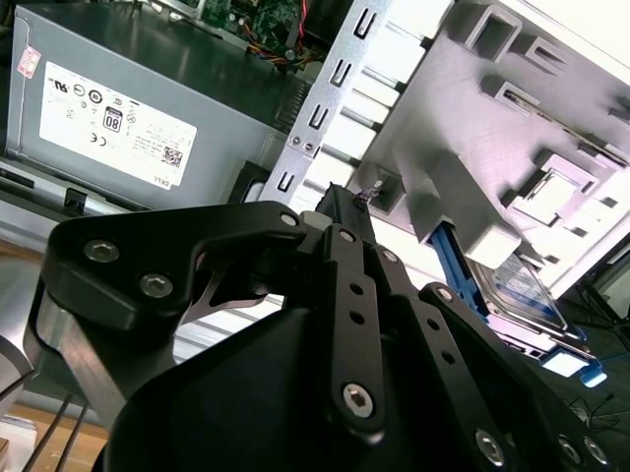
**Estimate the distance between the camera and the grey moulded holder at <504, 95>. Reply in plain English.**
That's 31.2 centimetres.

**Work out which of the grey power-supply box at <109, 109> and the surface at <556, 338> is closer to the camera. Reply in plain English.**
The grey power-supply box at <109, 109>, by the look of it.

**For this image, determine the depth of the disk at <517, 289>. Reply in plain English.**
The camera is 31.2 centimetres from the disk at <517, 289>.

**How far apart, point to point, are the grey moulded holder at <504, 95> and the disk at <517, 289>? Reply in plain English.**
Straight line: 15.7 centimetres.

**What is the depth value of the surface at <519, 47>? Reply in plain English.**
30.3 centimetres or so.

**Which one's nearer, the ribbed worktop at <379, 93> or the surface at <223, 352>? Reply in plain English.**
The surface at <223, 352> is nearer.

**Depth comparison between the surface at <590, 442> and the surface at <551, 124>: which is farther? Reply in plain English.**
The surface at <551, 124> is more distant.

